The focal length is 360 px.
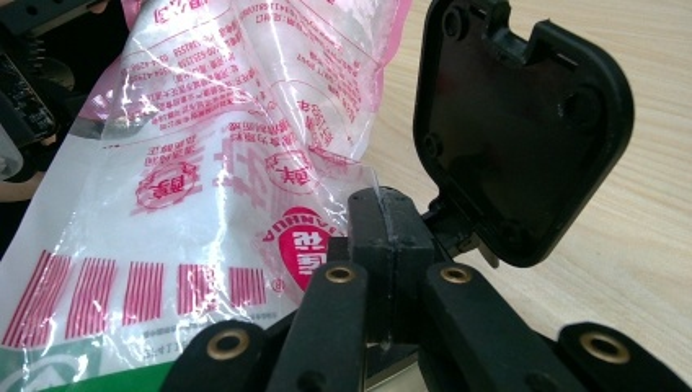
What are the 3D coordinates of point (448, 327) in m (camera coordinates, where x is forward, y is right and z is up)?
(0.060, 0.018, -0.023)

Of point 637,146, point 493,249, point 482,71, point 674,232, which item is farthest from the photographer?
point 637,146

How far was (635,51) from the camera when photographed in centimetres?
27.7

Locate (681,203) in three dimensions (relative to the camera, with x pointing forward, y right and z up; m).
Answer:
(0.204, 0.194, -0.005)

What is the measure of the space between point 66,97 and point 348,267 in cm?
15.7

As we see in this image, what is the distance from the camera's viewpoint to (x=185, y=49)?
0.463 ft

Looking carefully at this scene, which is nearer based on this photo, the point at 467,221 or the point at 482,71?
the point at 482,71

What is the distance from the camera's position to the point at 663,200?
8.17 inches

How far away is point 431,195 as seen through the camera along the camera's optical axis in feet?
0.827

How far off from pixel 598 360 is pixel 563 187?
0.160 feet

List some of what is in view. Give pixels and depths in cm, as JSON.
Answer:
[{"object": "black squarish plate", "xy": [523, 123], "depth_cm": 9.5}]

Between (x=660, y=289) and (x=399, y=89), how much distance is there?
0.235 m

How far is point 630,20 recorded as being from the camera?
297mm

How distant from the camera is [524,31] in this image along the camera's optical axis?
0.325 m

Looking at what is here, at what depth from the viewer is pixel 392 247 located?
80mm

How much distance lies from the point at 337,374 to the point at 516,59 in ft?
0.271

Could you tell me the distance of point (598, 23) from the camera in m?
0.306

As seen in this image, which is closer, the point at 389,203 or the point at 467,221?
the point at 389,203
